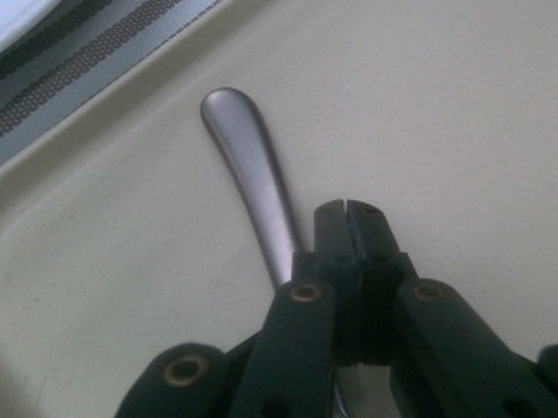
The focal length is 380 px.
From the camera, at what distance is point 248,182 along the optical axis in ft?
0.404

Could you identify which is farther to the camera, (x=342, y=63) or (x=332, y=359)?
(x=342, y=63)

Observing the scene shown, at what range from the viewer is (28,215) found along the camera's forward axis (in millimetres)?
128

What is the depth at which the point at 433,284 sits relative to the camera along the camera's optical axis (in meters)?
0.072

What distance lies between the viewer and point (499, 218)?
112 mm

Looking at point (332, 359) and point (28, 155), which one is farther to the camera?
point (28, 155)

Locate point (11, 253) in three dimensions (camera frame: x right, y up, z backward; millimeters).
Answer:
(-83, -14, -124)

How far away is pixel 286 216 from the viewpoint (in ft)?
0.384

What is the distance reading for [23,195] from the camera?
12.8 centimetres

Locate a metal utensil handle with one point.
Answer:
(255, 175)

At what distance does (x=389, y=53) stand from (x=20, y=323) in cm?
15.0

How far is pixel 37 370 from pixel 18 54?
0.398 ft

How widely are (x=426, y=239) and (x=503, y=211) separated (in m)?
0.026

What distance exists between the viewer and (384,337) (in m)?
0.076

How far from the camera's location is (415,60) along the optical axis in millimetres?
135

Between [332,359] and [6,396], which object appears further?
[6,396]

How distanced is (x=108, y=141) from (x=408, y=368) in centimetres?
11.8

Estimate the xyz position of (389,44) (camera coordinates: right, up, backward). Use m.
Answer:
(0.042, 0.062, -0.138)
